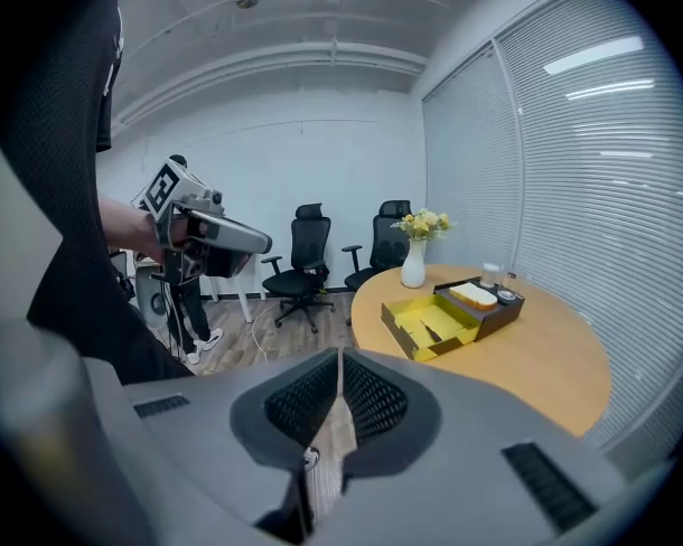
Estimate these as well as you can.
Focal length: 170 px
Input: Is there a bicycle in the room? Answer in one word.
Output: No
Input: Does the box near (429, 321) sit beyond the 0.3 m mark from the camera?
Output: Yes.
Input: How far is the spot at (311, 364) from where the picture was taken? [metres] Leave out the unit.
Output: 0.082
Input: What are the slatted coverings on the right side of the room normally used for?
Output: They are used to block light and give privacy.
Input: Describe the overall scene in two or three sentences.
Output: This is a wide-angle view of an indoor room with white walls, a wood-look floor and window blinds on the right. A round wooden table holds a vase of flowers and an open box, and two black office chairs stand near the back wall. A person on the left holds a gripper-like device, and the jaws of another gripper are visible in the foreground.
